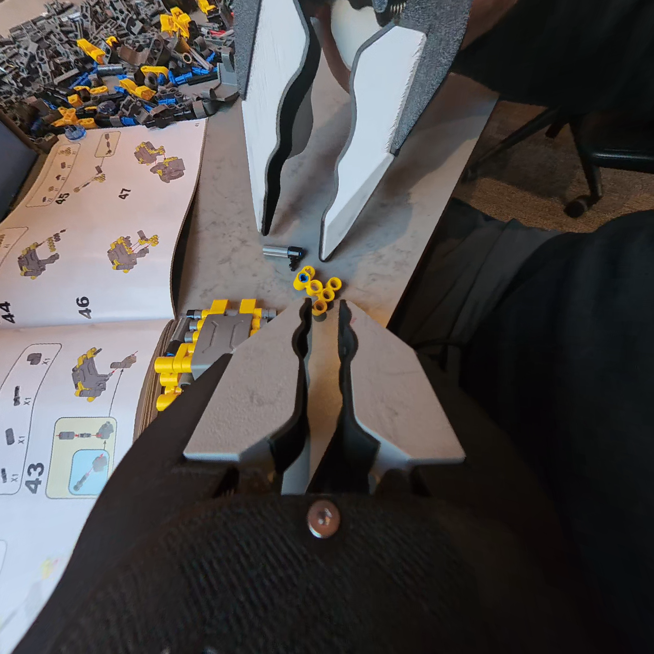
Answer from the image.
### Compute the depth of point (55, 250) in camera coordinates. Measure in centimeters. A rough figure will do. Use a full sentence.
From the viewpoint of this photo, point (55, 250) is 17 centimeters away.

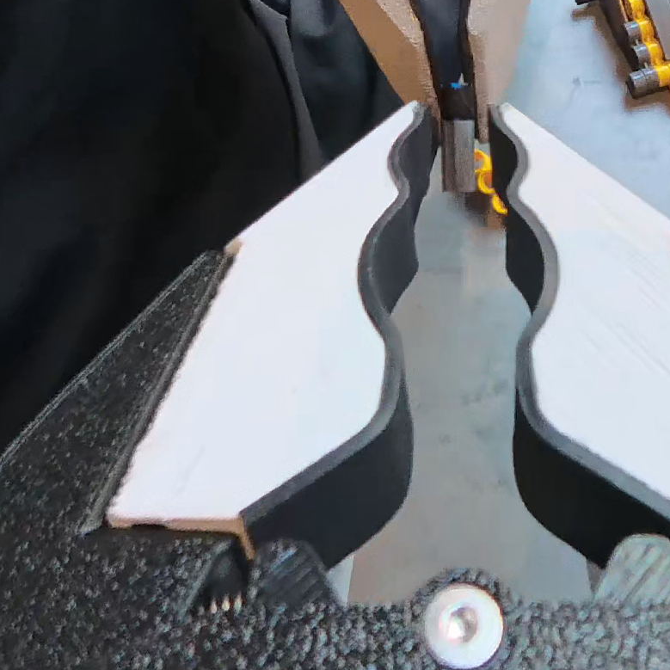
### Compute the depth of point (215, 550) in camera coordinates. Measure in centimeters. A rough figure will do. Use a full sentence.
From the viewpoint of this photo, point (215, 550) is 7 centimeters away.

